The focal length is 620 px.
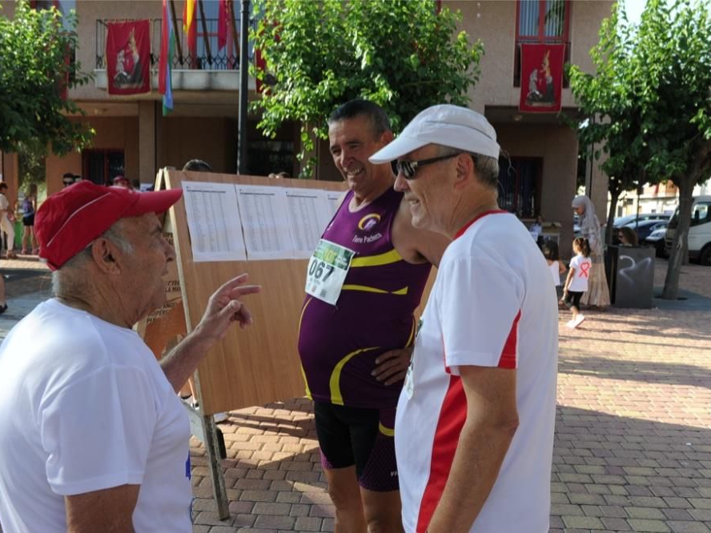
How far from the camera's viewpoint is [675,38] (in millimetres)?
11180

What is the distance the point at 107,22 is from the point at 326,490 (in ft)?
53.4

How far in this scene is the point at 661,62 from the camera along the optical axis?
36.9ft

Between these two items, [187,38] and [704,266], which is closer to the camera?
[187,38]

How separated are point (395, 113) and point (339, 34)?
1.65 metres

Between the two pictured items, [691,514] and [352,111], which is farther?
[691,514]

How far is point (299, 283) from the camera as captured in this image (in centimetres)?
412

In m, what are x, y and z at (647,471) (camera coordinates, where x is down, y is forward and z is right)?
(1.44, 4.35, 2.05)

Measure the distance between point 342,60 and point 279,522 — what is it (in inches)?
341

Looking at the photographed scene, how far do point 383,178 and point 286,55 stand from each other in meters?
8.74

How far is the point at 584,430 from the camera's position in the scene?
5159 mm

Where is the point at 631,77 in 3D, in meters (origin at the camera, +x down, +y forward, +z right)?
(-3.49, 11.42, 5.09)

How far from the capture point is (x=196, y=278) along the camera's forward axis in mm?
3536

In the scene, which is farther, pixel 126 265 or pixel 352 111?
pixel 352 111

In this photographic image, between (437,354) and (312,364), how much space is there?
1.04 meters

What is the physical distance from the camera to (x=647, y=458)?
4.61m

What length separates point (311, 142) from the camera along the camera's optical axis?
11424 millimetres

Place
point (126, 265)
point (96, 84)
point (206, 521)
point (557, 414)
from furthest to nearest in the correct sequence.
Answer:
1. point (96, 84)
2. point (557, 414)
3. point (206, 521)
4. point (126, 265)

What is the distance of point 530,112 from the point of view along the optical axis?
601 inches

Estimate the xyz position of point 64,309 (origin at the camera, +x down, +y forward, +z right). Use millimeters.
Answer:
(95, 1381, -647)

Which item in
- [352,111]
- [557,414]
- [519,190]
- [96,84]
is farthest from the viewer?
[519,190]

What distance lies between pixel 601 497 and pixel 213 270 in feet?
9.19

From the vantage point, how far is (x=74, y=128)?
14540 millimetres
